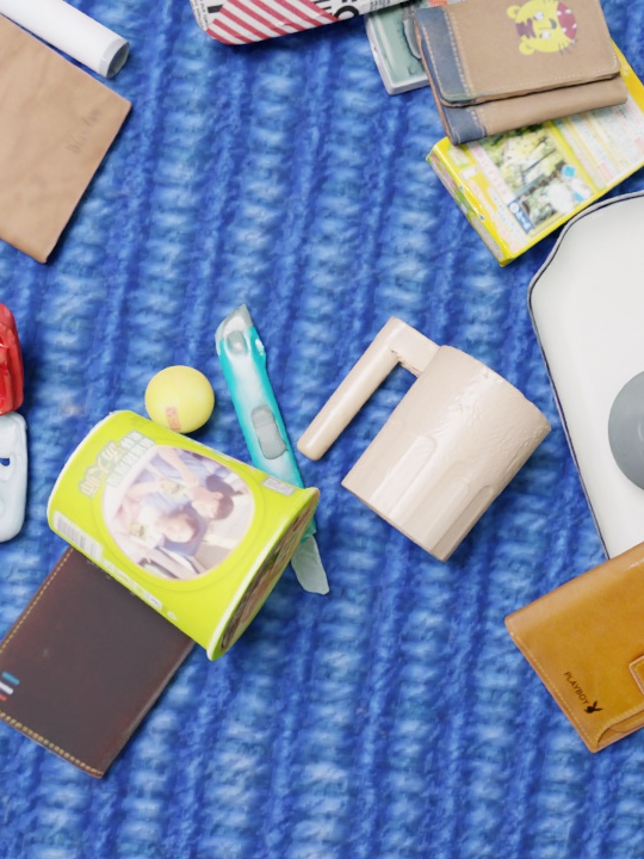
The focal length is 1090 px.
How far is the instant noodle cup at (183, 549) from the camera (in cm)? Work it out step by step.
Endpoints: (71, 453), (276, 584)
True size ≈ 13.8 cm
Size in the image = √((276 - 71)² + (584 - 453)²) = 243 px
Depth = focal length × true size / size in the image = 1090 × 13.8 / 243 = 61.9 cm
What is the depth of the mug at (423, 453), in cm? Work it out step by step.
Endpoints: (346, 376), (499, 495)
True size ≈ 11.7 cm
Size in the image = √((499 - 346)² + (495 - 376)²) = 194 px
Depth = focal length × true size / size in the image = 1090 × 11.7 / 194 = 65.7 cm
